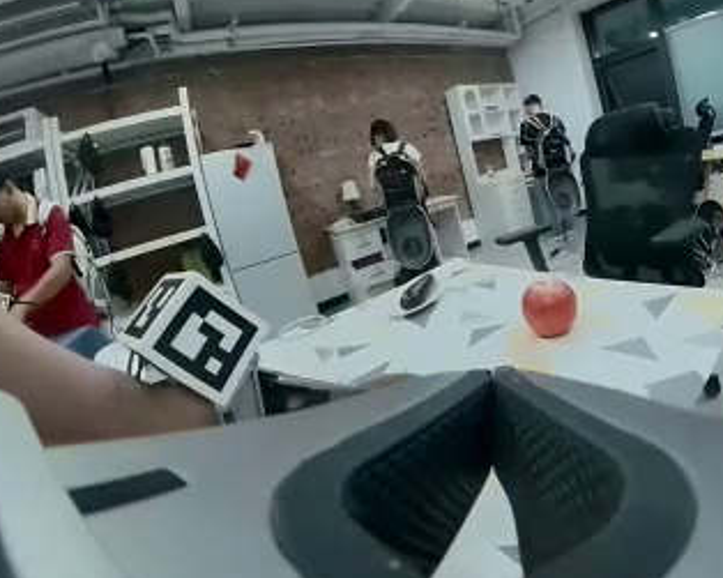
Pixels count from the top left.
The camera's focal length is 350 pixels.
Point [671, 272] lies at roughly 3.0 feet from the camera.
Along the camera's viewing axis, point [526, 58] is 11.5 feet out.
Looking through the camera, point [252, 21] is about 9.6 feet away.
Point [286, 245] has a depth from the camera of 9.2 feet.
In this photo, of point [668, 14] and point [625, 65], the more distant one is point [625, 65].
